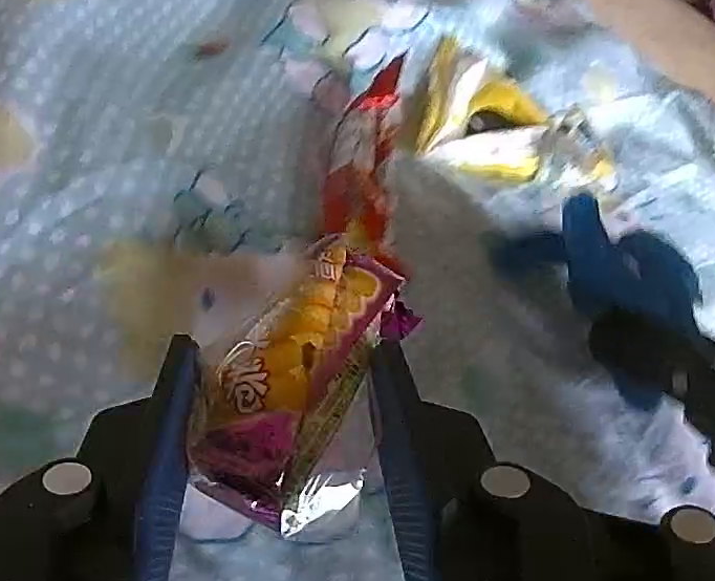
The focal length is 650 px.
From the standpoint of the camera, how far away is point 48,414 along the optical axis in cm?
12.1

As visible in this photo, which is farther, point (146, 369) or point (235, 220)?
point (235, 220)

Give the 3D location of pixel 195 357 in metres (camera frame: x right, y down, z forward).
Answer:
(-0.029, 0.012, 0.112)

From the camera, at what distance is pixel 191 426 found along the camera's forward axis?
106 mm

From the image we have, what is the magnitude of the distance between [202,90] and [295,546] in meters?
0.15

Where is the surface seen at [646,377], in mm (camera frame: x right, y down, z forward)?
(87, 28, 180)

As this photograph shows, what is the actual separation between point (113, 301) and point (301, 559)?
71mm

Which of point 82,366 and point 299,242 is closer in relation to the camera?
point 82,366

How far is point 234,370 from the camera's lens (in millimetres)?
112

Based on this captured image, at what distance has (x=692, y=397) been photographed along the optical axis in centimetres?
16.2

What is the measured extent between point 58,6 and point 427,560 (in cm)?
17.7

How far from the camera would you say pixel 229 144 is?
202 mm

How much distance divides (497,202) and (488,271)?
50 mm

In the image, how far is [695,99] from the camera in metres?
0.41

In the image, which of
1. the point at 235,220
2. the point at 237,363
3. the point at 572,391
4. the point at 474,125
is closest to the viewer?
the point at 237,363

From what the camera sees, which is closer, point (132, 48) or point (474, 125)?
point (132, 48)

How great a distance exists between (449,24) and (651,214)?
154 mm

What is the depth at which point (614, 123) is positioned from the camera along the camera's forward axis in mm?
362

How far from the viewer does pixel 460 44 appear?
0.30m

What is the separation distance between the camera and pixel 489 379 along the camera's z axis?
0.20 meters

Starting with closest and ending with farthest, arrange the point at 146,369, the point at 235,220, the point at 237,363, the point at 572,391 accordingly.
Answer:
the point at 237,363 → the point at 146,369 → the point at 235,220 → the point at 572,391

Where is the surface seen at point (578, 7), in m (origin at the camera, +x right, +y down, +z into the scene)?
(0.182, -0.218, 0.457)

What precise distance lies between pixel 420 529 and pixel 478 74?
0.824ft
